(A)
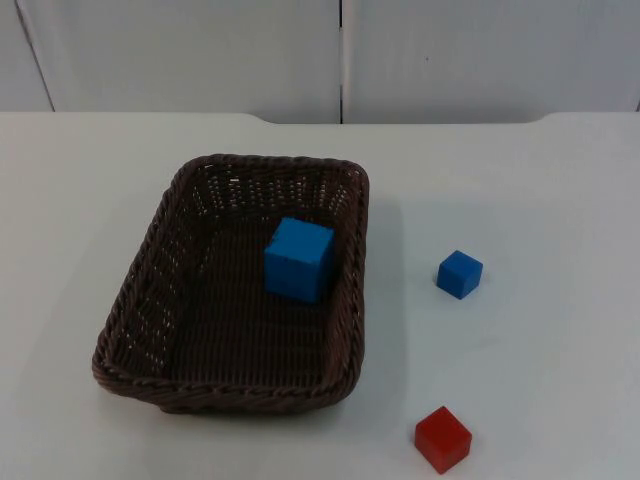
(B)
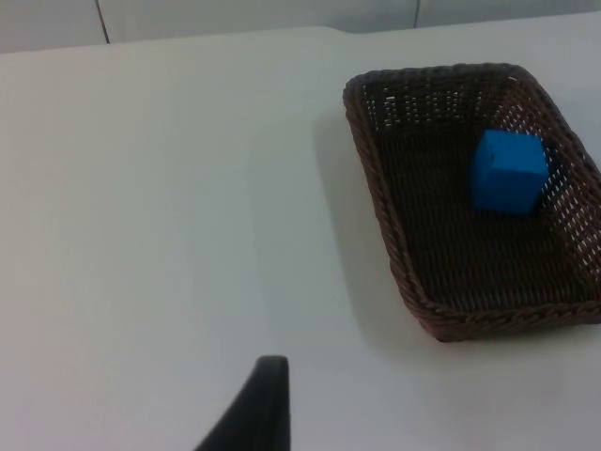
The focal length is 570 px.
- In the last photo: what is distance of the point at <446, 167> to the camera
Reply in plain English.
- The point at <446, 167> has a depth from the camera of 56.4 cm.
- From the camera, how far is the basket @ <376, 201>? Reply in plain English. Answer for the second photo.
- The distance from the camera to the basket @ <376, 201> is 45.6 cm.
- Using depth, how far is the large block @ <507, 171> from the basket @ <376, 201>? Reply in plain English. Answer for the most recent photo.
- The distance separating the large block @ <507, 171> and the basket @ <376, 201> is roughly 12.0 cm.
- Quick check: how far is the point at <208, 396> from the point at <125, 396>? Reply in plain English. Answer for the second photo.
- The vector from the point at <208, 396> to the point at <125, 396> has a length of 6.0 cm.
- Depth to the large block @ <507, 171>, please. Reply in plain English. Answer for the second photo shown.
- The depth of the large block @ <507, 171> is 48.5 cm.
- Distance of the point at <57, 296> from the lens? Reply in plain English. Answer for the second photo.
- In camera coordinates, the point at <57, 296> has a depth of 47.2 cm.
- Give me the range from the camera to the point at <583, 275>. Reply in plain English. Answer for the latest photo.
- In camera coordinates, the point at <583, 275> has a depth of 47.3 cm.
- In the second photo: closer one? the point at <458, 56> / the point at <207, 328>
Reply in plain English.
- Of the point at <458, 56> and the point at <207, 328>, the shallower in depth is the point at <207, 328>.
